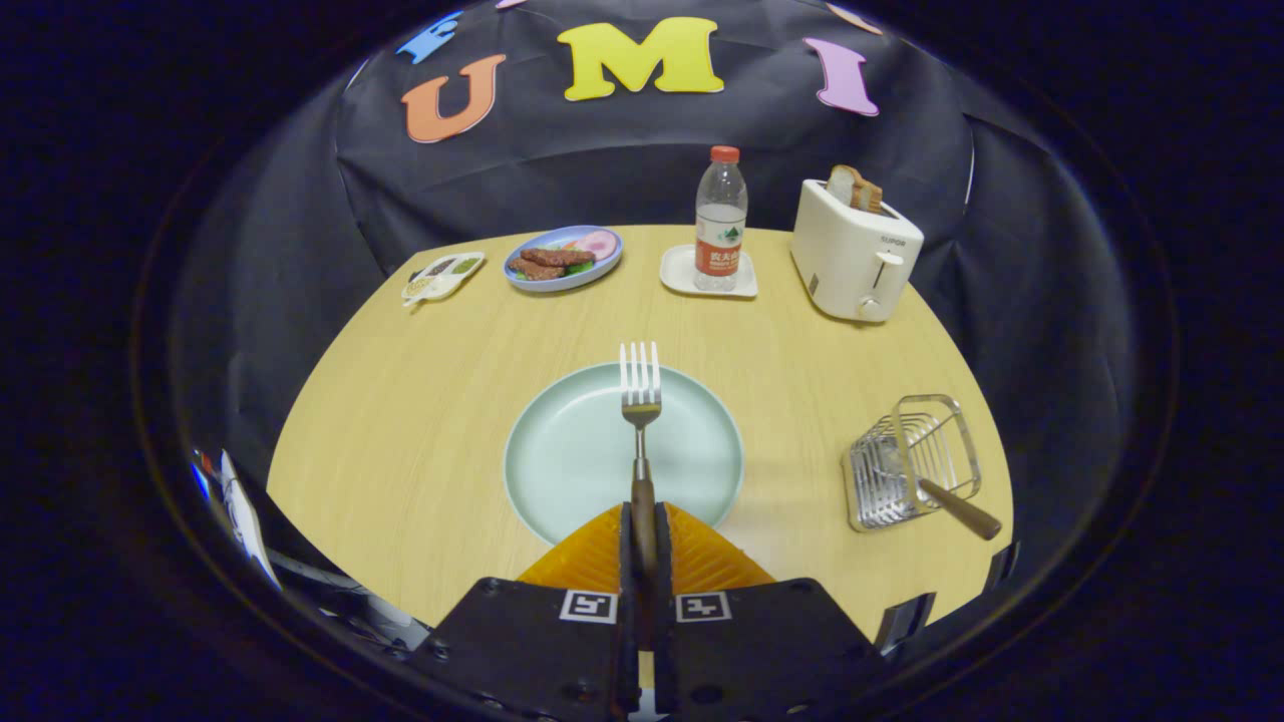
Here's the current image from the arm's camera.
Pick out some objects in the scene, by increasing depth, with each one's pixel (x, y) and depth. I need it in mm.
- light green plate: [569, 455], 279 mm
- white toaster: [854, 264], 310 mm
- plastic water bottle: [721, 198], 315 mm
- brown sausage: [544, 257], 475 mm

